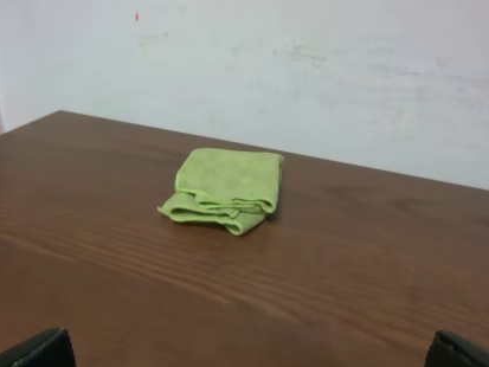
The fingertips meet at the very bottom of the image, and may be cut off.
Q1. How far does the green cloth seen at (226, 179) lie from the point of view of this shot, in cm? Roughly is fine.
A1. 45

Q2. Relative to the hand, does the green cloth fall on the left or right?
A2. left

